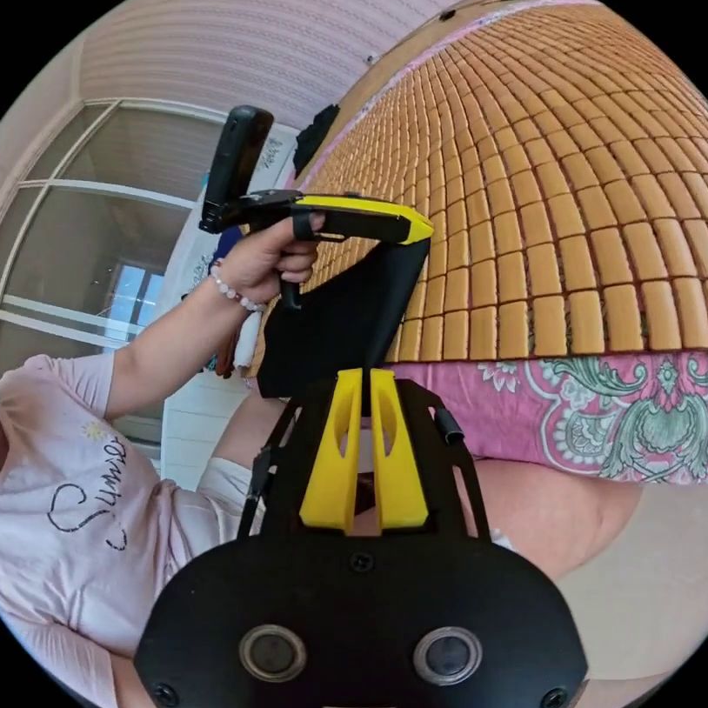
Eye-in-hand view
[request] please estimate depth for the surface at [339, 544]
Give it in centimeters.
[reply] 4.5 centimeters
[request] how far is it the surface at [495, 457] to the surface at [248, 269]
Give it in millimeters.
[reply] 266 millimeters
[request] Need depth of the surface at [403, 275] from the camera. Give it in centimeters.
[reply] 23.5 centimeters
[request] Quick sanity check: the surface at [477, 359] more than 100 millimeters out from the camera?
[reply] Yes
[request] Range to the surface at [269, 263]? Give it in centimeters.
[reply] 22.4 centimeters
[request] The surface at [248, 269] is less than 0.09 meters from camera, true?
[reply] No
